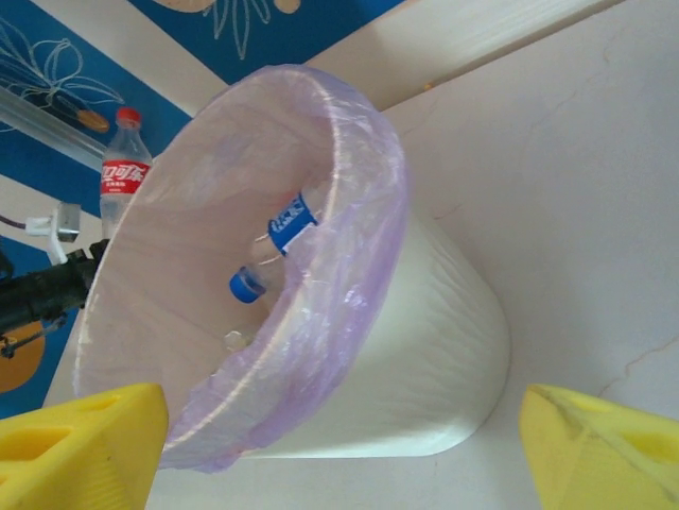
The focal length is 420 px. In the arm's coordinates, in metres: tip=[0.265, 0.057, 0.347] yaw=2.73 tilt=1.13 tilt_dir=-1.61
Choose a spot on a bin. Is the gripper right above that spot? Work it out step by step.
Bin: pixel (424, 352)
Going straight down, the gripper lands at: (603, 475)
Gap right in the picture ≈ -0.058 m
Gap up in the picture ≈ 0.064 m
Picture right, in the arm's axes = (cos(yaw), sin(yaw)) = (cos(2.73), sin(2.73)) = (-0.916, 0.400)
Picture up, in the arm's axes = (-sin(yaw), cos(yaw)) = (-0.400, -0.916)
Move = gap right * picture right + gap up * picture up = -0.058 * (-0.916, 0.400) + 0.064 * (-0.400, -0.916) = (0.028, -0.082) m
Target = tip + move = (0.265, 0.057) + (0.028, -0.082) = (0.293, -0.025) m
Length of the move = sqrt(0.028^2 + (-0.082)^2) = 0.087 m
Lined up (within 0.02 m)? 0.087 >= 0.02, so no
